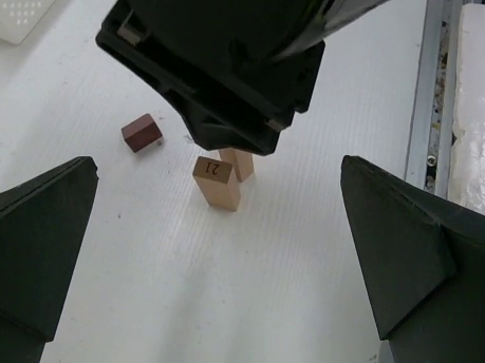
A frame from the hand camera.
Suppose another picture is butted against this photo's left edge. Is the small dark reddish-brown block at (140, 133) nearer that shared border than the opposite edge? yes
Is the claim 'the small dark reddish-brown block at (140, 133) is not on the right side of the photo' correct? yes
